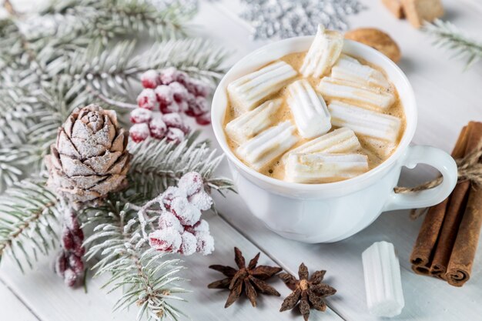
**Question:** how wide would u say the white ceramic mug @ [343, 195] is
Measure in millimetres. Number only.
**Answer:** 91

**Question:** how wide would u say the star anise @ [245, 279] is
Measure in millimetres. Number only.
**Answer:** 35

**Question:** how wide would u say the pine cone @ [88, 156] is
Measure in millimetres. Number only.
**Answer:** 37

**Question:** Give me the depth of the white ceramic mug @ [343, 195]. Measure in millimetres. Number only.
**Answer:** 422

